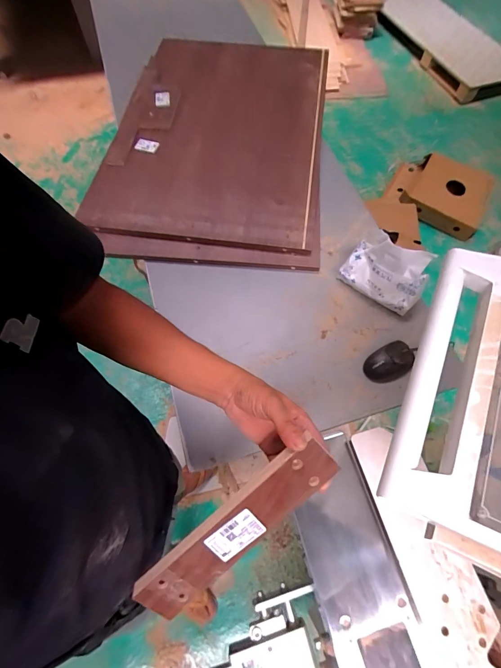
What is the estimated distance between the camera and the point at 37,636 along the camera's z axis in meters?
0.292

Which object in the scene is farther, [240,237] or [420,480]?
[240,237]

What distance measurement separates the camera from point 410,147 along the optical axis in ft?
7.633

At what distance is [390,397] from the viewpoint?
2.177ft

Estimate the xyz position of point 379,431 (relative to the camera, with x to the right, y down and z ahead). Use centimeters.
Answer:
(23.6, 17.8, 60.8)

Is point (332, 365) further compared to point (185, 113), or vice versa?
point (185, 113)

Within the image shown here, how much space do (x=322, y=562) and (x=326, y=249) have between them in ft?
2.747

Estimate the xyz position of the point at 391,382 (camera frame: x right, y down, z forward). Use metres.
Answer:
(0.284, 0.099, 0.672)

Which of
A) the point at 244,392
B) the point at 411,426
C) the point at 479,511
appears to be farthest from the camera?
the point at 244,392

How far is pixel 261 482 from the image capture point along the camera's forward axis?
36.6 cm

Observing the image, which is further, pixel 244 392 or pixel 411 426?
pixel 244 392

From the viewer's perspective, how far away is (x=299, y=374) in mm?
689

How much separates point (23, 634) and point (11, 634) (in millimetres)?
19

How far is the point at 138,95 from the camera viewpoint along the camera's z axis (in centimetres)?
102.5

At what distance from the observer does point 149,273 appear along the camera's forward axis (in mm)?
802

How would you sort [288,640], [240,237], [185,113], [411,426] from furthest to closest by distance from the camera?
[185,113] > [240,237] > [288,640] > [411,426]

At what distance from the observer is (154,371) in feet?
1.522

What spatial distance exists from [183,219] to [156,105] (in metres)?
0.477

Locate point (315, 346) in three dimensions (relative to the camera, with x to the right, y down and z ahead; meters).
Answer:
(0.139, 0.028, 0.714)

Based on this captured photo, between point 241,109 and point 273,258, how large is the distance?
76.0cm

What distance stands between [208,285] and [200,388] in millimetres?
385

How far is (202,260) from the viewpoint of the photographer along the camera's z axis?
809 millimetres
